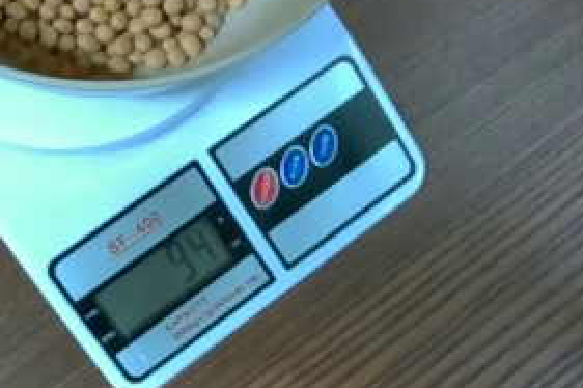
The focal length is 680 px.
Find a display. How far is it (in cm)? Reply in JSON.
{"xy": [187, 260], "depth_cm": 25.3}
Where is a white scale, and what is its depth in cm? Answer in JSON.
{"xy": [173, 198], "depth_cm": 24.8}
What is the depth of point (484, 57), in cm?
29.1
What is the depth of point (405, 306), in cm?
28.3
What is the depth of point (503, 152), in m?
0.291
